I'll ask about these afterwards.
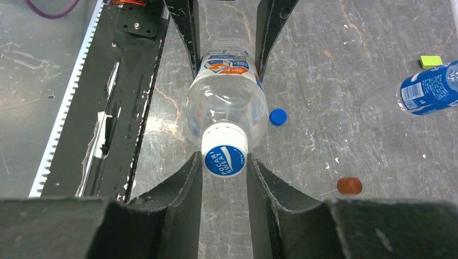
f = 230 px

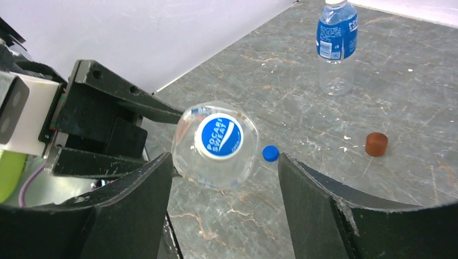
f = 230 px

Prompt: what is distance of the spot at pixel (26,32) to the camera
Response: 0.573 m.

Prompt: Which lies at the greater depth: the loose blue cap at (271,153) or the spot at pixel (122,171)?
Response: The loose blue cap at (271,153) is more distant.

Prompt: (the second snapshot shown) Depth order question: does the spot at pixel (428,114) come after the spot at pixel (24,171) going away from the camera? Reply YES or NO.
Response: NO

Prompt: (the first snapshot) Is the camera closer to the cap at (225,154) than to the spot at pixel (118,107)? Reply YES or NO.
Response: YES

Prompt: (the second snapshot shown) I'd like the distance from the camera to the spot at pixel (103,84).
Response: Somewhere near 0.191 m.

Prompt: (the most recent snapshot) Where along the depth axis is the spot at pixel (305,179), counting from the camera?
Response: 0.096 m, roughly.

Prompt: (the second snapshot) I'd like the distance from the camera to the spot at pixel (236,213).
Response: The camera is 0.399 m from the spot at pixel (236,213).

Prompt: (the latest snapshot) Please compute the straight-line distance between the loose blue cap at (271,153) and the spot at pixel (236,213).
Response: approx 0.124 m

